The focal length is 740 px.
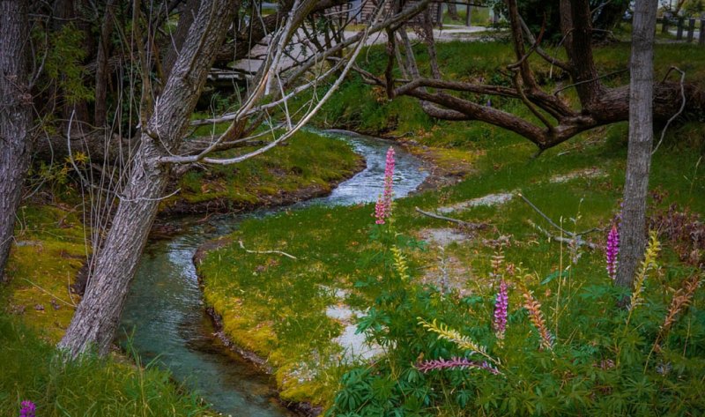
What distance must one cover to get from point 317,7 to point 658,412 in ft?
30.6

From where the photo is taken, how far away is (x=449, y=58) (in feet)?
78.7

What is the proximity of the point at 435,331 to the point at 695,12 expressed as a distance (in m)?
20.6

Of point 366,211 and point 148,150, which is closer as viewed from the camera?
point 148,150

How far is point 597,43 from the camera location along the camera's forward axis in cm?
2311

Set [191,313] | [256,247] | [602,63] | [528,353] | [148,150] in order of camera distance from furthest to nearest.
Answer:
[602,63] → [256,247] → [191,313] → [148,150] → [528,353]

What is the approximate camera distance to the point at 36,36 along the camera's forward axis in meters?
9.77

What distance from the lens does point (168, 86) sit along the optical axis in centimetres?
657

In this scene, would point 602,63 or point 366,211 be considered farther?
point 602,63

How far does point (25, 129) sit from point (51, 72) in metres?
1.18

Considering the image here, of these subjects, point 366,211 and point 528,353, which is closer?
point 528,353

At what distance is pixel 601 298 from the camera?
611 centimetres

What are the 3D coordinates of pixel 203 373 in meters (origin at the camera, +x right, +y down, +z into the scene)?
(-1.58, 1.75, 7.80)

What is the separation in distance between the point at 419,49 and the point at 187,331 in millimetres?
19063

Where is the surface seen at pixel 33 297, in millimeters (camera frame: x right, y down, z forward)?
(-3896, 1085, 8977)

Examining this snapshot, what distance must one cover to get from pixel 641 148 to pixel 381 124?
1755cm

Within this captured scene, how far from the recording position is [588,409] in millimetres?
4777

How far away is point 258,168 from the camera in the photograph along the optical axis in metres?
16.8

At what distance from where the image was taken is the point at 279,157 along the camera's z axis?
17672mm

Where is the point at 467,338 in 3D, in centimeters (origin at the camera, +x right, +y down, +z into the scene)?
(78, 88, 499)

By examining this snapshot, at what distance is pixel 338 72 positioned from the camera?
21.0m

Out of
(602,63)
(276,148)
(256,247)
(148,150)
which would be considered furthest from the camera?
(602,63)

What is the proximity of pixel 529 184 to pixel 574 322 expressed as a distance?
294 inches
